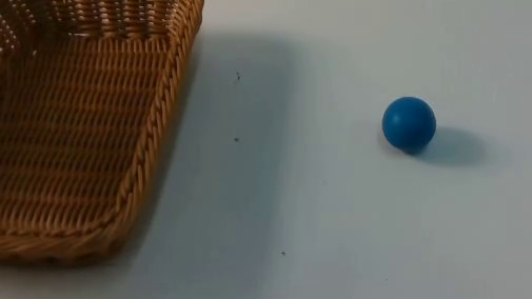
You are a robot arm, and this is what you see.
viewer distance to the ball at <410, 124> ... 48 cm
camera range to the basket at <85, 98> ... 53 cm
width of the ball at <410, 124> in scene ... 4 cm
